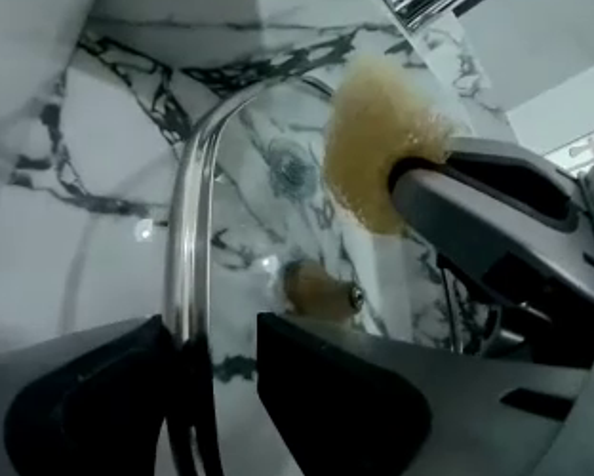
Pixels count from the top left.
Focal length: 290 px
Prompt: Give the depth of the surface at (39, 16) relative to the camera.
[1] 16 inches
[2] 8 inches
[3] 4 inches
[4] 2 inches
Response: 4

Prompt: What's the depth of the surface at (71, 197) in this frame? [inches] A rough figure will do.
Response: 5 inches.

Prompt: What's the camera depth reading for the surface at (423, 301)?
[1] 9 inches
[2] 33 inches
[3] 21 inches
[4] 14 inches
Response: 4

